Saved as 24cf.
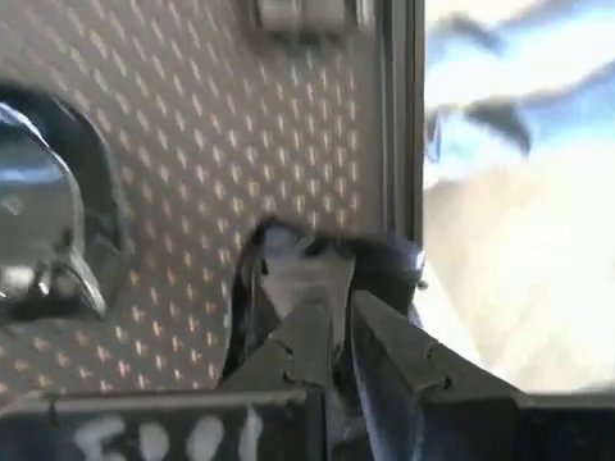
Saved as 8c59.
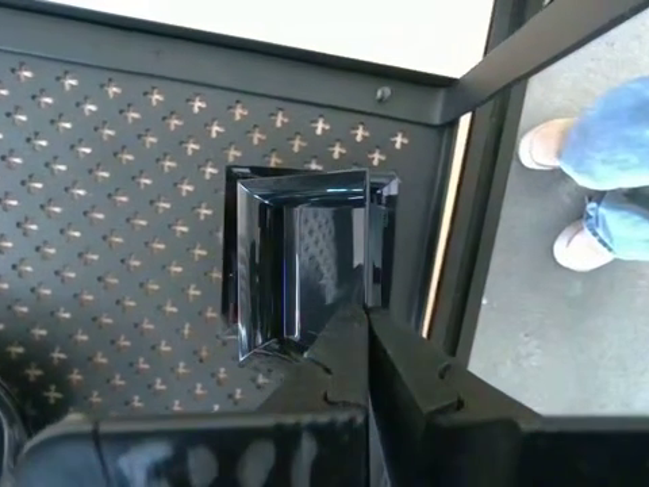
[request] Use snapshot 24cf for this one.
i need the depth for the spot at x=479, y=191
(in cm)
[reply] 25.4 cm
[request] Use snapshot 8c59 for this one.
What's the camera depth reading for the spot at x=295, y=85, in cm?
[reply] 17.1 cm
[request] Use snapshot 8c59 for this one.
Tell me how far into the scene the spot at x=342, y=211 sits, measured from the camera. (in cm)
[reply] 13.3 cm
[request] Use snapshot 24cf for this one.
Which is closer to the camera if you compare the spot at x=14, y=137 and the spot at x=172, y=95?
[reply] the spot at x=14, y=137
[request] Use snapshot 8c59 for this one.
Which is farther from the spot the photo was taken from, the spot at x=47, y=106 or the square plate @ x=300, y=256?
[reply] the spot at x=47, y=106
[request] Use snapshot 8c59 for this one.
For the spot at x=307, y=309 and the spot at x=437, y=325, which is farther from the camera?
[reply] the spot at x=437, y=325
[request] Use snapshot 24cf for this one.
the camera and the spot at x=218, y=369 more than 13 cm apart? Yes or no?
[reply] yes
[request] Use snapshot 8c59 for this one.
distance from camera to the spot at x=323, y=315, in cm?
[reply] 13.8 cm
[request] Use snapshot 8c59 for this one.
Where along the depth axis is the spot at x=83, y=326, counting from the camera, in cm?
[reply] 17.3 cm
